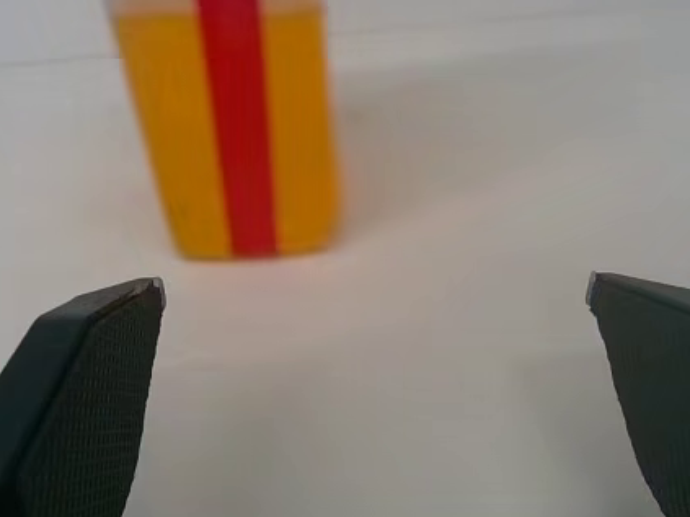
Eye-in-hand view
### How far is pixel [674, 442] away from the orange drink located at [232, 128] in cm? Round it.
approx. 10 cm

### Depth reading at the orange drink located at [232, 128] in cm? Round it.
approx. 14 cm

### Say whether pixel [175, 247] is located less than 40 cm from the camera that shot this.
yes

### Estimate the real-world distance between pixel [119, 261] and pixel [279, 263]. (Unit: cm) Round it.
approx. 4 cm

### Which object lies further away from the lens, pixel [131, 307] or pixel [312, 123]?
pixel [312, 123]

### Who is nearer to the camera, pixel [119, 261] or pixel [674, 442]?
pixel [674, 442]

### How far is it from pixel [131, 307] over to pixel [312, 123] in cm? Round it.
approx. 7 cm

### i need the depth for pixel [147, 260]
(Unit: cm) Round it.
approx. 16 cm

